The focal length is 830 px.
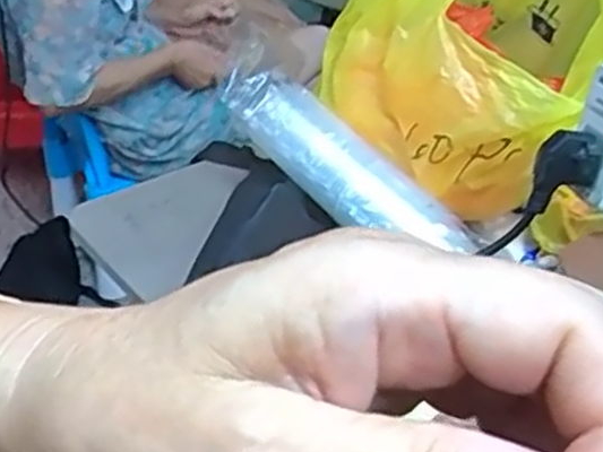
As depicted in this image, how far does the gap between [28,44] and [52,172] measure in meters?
0.46

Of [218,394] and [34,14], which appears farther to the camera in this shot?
[34,14]

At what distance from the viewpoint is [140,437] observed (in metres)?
0.15

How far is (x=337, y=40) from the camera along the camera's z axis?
0.82 meters

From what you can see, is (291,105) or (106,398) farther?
(291,105)

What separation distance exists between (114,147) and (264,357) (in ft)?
4.17

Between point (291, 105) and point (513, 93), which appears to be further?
point (291, 105)

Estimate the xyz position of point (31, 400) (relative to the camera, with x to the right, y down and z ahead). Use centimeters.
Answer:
(-5.4, 3.5, 16.8)

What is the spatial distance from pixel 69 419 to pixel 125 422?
1.4 cm

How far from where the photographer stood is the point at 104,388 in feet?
0.51

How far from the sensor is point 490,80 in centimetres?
64.4

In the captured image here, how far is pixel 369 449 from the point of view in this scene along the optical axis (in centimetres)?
13.8

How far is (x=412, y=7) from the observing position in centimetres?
69.9

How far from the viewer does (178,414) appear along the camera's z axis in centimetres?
14.7

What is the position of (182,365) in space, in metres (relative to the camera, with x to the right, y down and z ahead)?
(-0.021, 0.025, 0.150)

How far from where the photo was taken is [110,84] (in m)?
1.38

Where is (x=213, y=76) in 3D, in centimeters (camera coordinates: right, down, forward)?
(-14.6, -24.7, 136.4)

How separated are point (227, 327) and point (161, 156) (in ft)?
4.14

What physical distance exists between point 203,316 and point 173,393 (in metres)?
0.01

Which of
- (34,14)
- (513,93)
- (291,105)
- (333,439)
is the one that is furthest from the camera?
(34,14)

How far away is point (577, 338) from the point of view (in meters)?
0.14

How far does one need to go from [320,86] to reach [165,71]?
63.4 centimetres

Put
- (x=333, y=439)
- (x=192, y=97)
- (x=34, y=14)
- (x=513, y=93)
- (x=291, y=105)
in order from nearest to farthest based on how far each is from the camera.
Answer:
(x=333, y=439) < (x=513, y=93) < (x=291, y=105) < (x=34, y=14) < (x=192, y=97)
